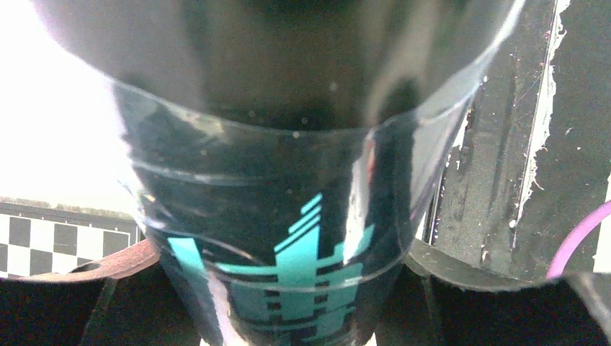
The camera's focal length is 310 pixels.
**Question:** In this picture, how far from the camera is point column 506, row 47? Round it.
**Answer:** 26 centimeters or so.

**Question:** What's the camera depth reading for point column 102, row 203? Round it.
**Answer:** I'd estimate 37 centimeters.

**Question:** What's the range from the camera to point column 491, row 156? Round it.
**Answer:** It's about 26 centimeters away.

